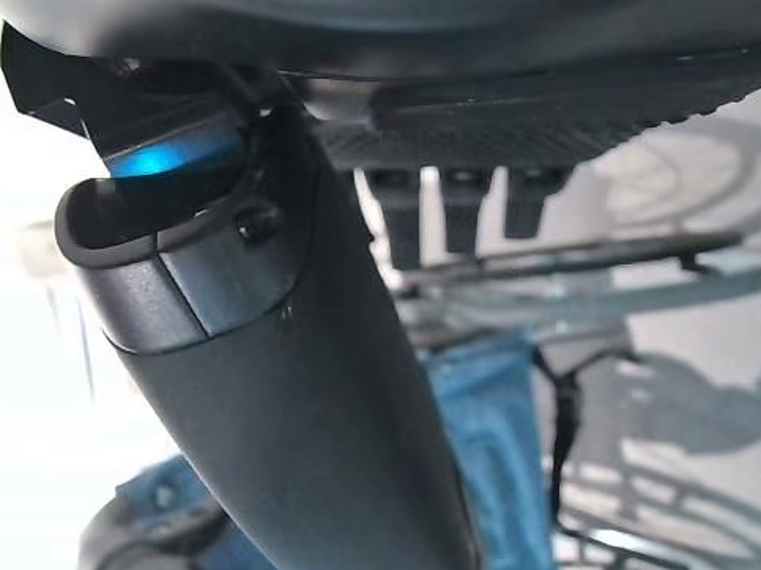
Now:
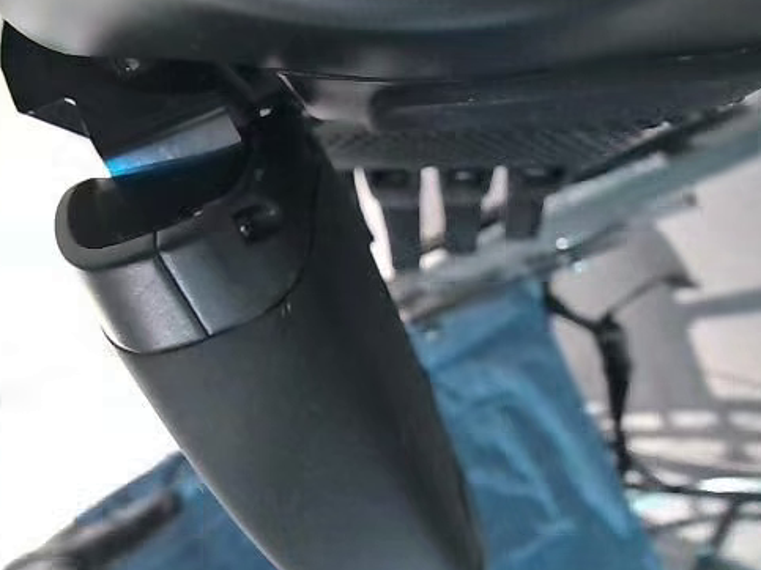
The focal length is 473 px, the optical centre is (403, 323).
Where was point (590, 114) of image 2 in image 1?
on the gripper
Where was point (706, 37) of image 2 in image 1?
on the gripper
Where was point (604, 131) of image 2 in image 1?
on the gripper
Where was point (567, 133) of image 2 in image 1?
on the gripper
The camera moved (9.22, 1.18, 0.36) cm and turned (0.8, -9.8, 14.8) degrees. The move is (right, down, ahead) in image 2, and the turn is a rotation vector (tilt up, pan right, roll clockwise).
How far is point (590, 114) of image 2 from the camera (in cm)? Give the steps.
Match in image 1: it moves with the camera, so can't triangulate
Depth ~ 6.5 cm
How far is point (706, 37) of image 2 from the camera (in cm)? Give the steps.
Match in image 1: it moves with the camera, so can't triangulate
Depth ~ 5.7 cm
